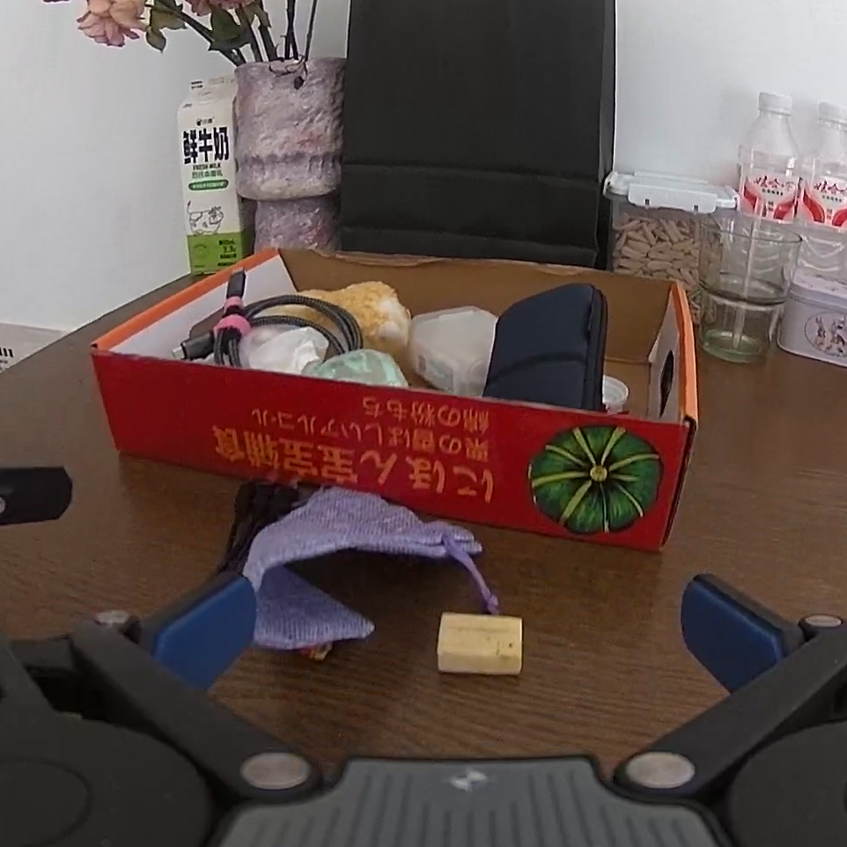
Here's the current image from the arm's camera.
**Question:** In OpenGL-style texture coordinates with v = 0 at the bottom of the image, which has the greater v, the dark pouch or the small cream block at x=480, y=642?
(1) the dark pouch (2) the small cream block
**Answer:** 1

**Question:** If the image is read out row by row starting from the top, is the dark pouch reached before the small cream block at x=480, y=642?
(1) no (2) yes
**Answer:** 2

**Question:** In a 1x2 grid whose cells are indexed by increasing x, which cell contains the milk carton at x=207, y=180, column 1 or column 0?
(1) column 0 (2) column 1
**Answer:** 1

